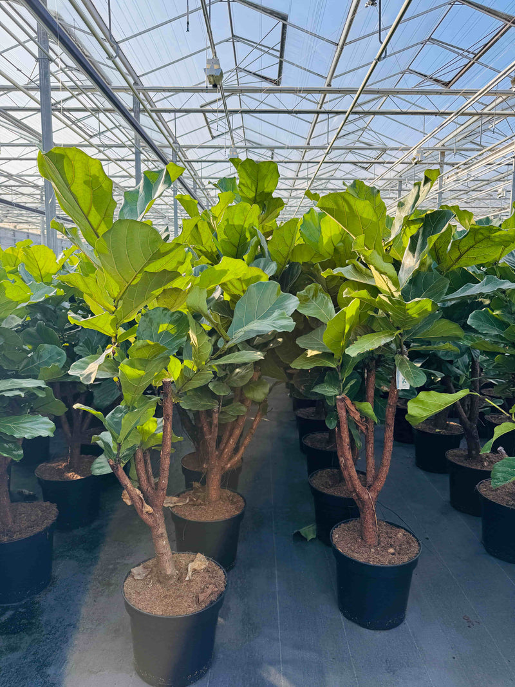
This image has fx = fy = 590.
Estimate the camera's range to the plastic nursery pot at <373, 588>. (Unit: cm) Round it. Spell it out.
Two hundred twenty-six centimetres.

Measure the width of the plastic nursery pot at <373, 588> from the image. (Unit: cm) Round it. Spell it out.
Thirty-seven centimetres.

length the pot rim at <185, 614> please
(Unit: cm) Round it. Spell it out.
Thirty-five centimetres.

